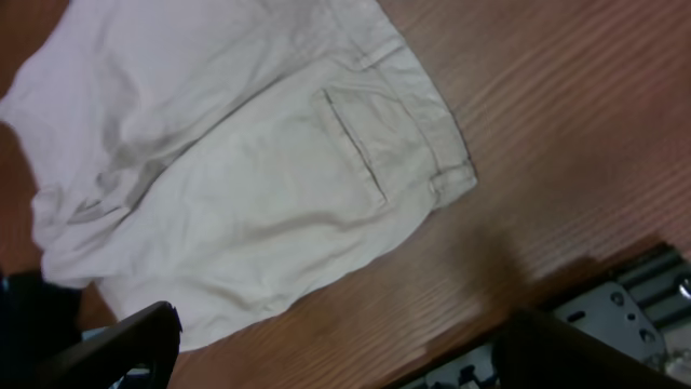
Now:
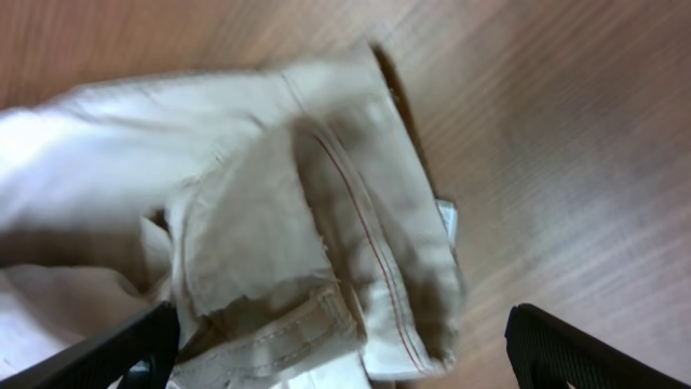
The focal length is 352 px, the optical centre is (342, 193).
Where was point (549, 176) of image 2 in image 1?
[503, 38]
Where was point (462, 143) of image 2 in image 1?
[462, 21]
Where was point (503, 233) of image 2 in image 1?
[479, 72]
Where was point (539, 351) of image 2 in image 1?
on the gripper
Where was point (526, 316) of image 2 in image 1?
on the gripper
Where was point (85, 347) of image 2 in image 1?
on the gripper
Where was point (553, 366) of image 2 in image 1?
on the gripper
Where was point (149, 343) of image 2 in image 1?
on the gripper
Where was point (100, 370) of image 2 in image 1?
on the gripper
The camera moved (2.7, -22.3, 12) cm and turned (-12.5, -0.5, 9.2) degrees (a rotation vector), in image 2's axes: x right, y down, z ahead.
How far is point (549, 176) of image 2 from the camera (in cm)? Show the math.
Same point in image 1: (503, 38)
Lens distortion: small
Without the rotation = (503, 38) rotated by (12.5, 0.5, -9.2) degrees = (493, -95)
Shift in y = -95 - 176 = -271 px
Pixels from centre = -95 - 193 = -288 px
Depth = (focal length × move down - pixels from centre × move ahead) / shift = (352 × (-22.3) - (-288) × 12) / (-271) = (-7849.6 - (-3456)) / (-271) = -4393.6 / (-271) = 16.2 cm
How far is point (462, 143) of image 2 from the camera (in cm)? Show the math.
Same point in image 1: (462, 21)
Lens distortion: small
Without the rotation = (462, 21) rotated by (12.5, 0.5, -9.2) degrees = (444, -109)
Shift in y = -109 - 143 = -252 px
Pixels from centre = -109 - 193 = -302 px
Depth = (focal length × move down - pixels from centre × move ahead) / shift = (352 × (-22.3) - (-302) × 12) / (-252) = (-7849.6 - (-3624)) / (-252) = -4225.6 / (-252) = 16.8 cm
